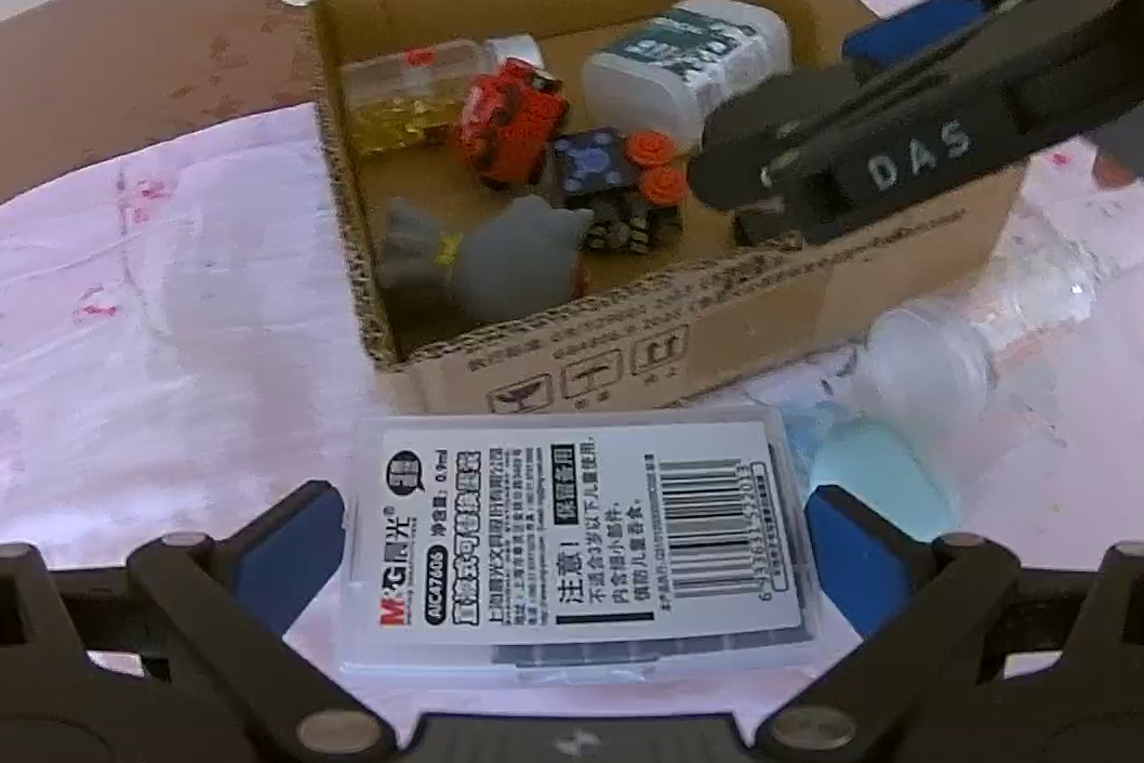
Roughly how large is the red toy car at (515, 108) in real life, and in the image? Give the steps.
True size ≈ 5.1 cm
Opposite edges: (484, 181), (534, 67)
Size in the image = √((534 − 484)² + (181 − 67)²) = 124 px
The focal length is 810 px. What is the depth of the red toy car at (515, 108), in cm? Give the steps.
Depth = focal length × true size / size in the image = 810 × 5.1 / 124 = 33.3 cm
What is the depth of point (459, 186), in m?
0.358
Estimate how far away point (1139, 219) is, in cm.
36.7
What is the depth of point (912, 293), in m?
0.306
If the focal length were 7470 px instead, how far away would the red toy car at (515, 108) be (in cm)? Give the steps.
Depth = focal length × true size / size in the image = 7470 × 5.1 / 124 = 307.2 cm
